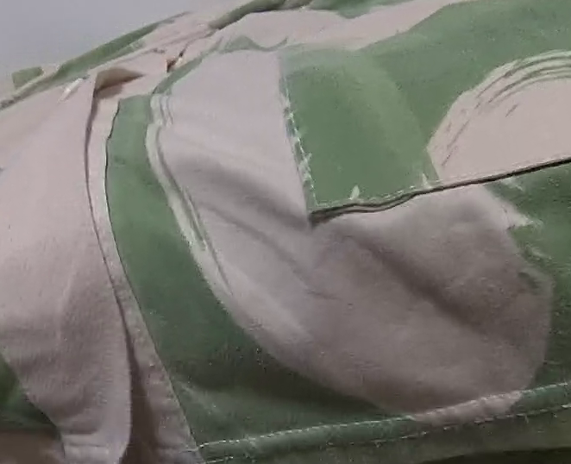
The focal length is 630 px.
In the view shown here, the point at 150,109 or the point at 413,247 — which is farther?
the point at 150,109

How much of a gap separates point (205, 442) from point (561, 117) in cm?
11.6

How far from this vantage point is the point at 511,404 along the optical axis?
5.28 inches

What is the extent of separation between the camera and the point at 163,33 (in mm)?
450

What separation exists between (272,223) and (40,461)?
8.9cm

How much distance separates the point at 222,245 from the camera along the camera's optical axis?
146 mm

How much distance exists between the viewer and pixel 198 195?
149mm

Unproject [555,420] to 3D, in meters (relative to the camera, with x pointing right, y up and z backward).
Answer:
(0.062, -0.038, -0.130)

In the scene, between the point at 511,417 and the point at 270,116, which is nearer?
the point at 511,417

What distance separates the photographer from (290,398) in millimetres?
150

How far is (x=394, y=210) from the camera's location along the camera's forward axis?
0.130 metres

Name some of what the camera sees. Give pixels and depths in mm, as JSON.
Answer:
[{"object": "green-and-cream shirt", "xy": [218, 254], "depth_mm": 147}]

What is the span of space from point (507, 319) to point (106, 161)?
0.348ft

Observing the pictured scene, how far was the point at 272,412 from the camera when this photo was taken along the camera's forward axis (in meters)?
0.153

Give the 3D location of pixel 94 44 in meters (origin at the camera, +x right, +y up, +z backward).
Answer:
(-0.222, 0.237, -0.751)

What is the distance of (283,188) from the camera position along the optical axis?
140 mm

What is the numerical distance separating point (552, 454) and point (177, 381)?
0.094 meters

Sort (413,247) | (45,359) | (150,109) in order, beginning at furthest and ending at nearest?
(150,109)
(45,359)
(413,247)
